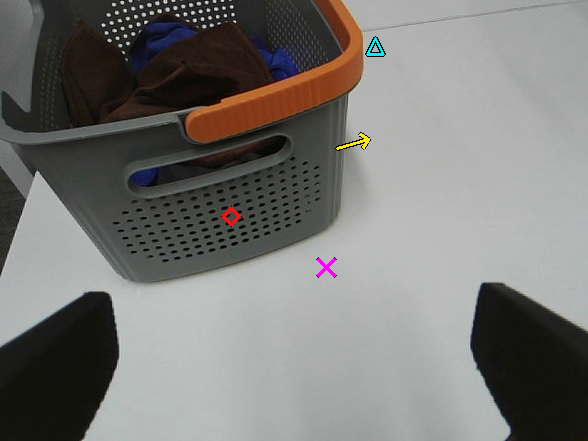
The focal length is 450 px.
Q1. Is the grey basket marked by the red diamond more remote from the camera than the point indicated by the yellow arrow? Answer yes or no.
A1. No.

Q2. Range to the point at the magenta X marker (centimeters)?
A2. 42.2 centimetres.

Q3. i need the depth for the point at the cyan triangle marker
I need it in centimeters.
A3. 67.5 centimetres.

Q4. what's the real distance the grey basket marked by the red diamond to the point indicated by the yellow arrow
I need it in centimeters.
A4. 23.2 centimetres.

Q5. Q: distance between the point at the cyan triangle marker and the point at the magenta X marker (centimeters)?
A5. 39.6 centimetres.

